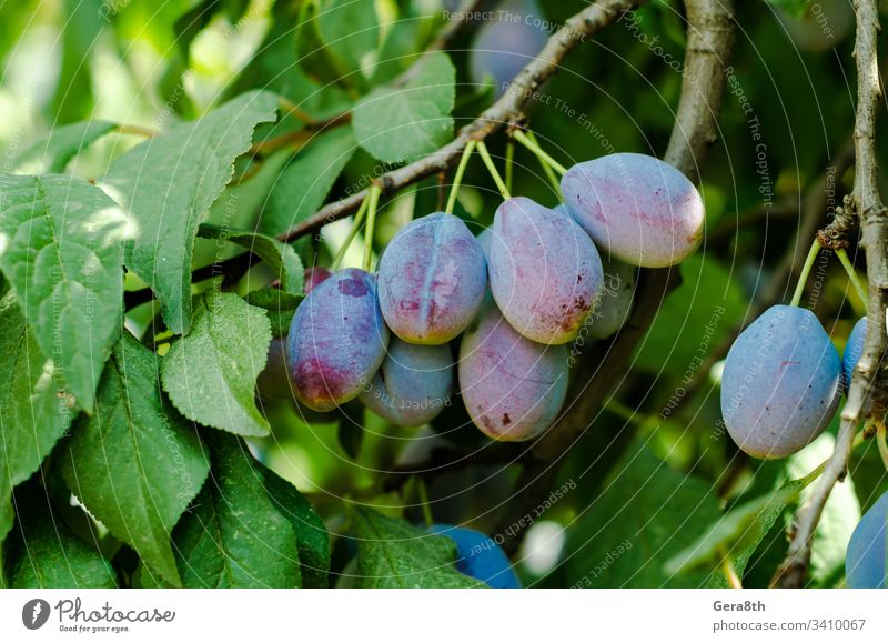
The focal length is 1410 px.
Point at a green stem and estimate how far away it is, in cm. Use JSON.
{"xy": [371, 224], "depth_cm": 41.5}
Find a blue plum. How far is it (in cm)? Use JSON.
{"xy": [779, 383], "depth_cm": 36.3}
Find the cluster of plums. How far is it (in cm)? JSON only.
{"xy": [488, 300], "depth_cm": 39.8}
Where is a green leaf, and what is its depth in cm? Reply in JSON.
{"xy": [135, 458], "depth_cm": 37.7}
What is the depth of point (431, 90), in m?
0.457
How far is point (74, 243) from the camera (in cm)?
37.0
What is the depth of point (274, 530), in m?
0.392
